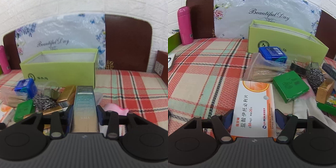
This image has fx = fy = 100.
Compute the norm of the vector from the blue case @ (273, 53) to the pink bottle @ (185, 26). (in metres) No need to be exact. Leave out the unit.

0.41

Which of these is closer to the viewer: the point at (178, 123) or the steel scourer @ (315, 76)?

point at (178, 123)

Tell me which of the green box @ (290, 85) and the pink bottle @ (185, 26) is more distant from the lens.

pink bottle

